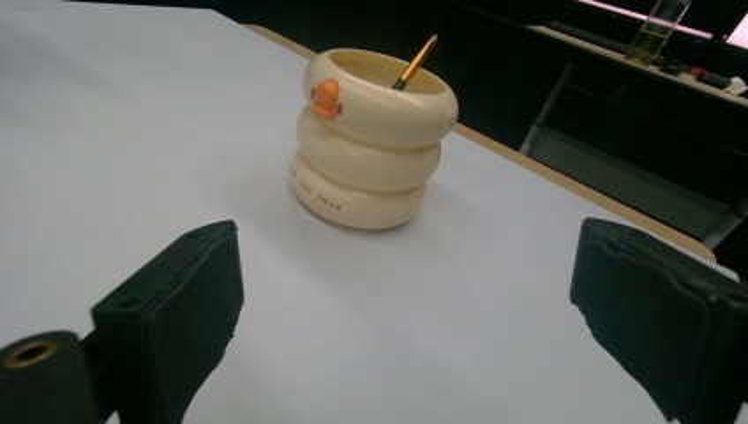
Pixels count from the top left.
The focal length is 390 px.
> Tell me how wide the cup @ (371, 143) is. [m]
0.10 m.
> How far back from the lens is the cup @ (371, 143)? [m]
0.23 m.
